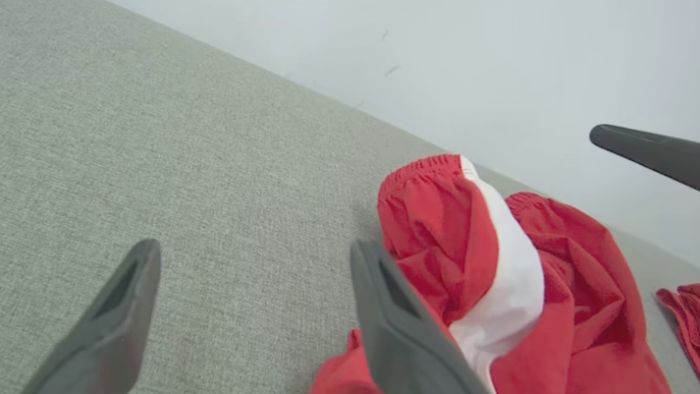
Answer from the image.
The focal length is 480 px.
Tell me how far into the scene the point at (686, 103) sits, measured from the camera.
71.7cm.
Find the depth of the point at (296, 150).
32.5cm.
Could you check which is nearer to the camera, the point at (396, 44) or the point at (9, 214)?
The point at (9, 214).
